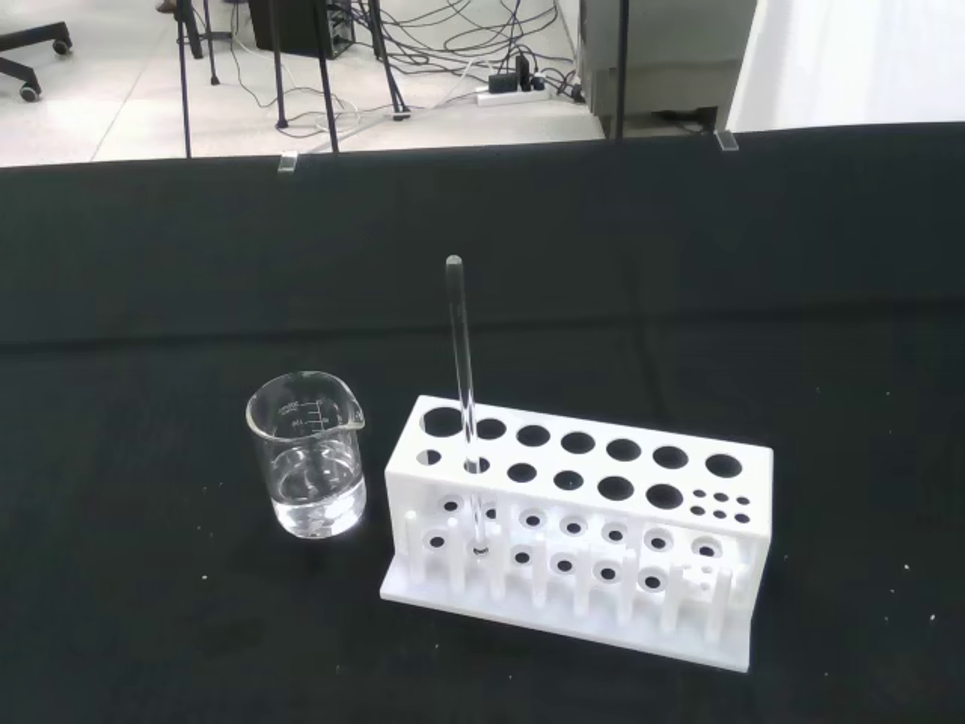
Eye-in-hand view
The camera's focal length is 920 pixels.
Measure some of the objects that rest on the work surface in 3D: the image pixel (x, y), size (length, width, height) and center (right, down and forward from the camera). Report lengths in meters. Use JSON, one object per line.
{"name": "white test tube rack", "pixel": [628, 537], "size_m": [0.225, 0.105, 0.090], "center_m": [0.057, 0.102, 0.577]}
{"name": "glass beaker", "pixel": [305, 426], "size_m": [0.068, 0.067, 0.099], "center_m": [-0.114, 0.065, 0.623]}

